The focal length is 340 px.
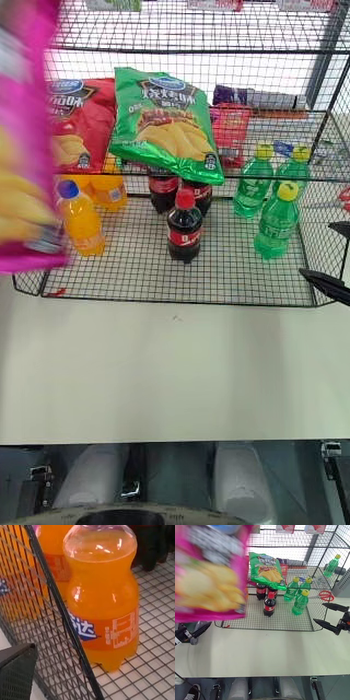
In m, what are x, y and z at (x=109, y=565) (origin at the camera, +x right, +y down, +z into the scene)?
(0.016, -0.034, 0.243)

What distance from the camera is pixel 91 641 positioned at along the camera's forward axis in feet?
0.905

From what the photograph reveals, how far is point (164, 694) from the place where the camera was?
0.908 feet

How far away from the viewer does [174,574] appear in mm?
425

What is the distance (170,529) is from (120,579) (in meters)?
0.210

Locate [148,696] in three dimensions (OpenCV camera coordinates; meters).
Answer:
(0.052, 0.071, 0.277)

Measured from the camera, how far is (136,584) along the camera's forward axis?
0.270 metres

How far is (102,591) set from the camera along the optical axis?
254 mm

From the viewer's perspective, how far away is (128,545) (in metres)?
0.246

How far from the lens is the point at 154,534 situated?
0.395 metres

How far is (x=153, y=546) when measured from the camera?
405mm

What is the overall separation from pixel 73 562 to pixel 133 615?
6.7 cm

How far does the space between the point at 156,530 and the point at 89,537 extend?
0.177m

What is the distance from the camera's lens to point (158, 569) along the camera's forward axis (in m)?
0.436

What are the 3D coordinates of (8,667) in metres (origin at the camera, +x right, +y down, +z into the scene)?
(-0.019, 0.013, 0.082)
